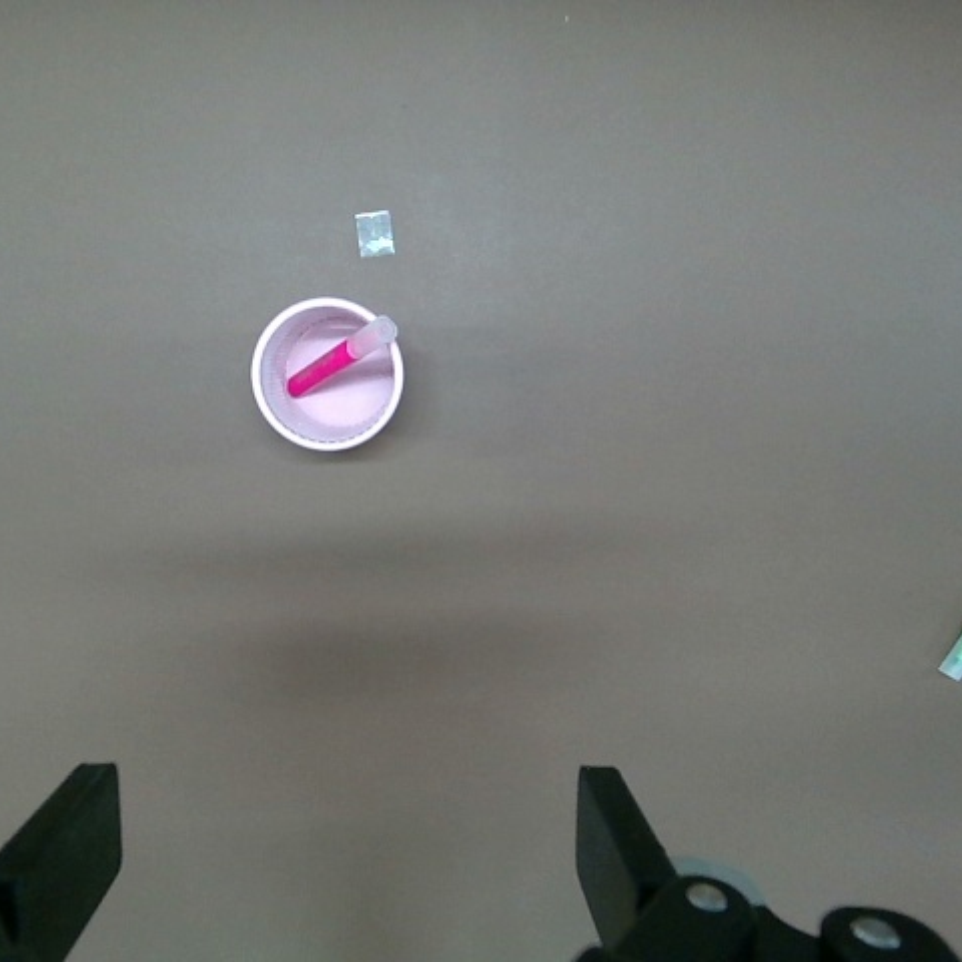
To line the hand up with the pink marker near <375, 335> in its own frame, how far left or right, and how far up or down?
0.5 cm to the left; 12.6 cm up
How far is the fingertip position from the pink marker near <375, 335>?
32.3 cm
